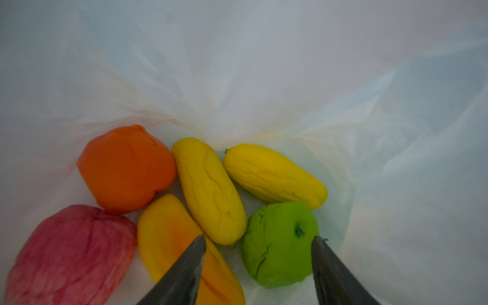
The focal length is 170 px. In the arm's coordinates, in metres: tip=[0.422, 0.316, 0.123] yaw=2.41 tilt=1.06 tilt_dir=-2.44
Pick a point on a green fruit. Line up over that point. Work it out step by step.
Green fruit: at (277, 253)
Where the gripper would land: (233, 255)
Gap right in the image ≈ 0.028 m
Gap up in the image ≈ -0.002 m
Image right, in the arm's axes = (cos(yaw), sin(yaw)) = (cos(2.41), sin(2.41)) = (-0.744, 0.668)
Image up, in the arm's axes = (-sin(yaw), cos(yaw)) = (-0.668, -0.744)
Move = gap right × image right + gap up × image up = 0.028 × (-0.744, 0.668) + (-0.002) × (-0.668, -0.744) = (-0.019, 0.020) m
Target = tip + move = (0.422, 0.316) + (-0.019, 0.020) = (0.403, 0.336) m
Length of the move = √((-0.019)² + 0.020²) = 0.028 m
Lined up to begin with (within 0.02 m)? 0.028 ≥ 0.02, so no
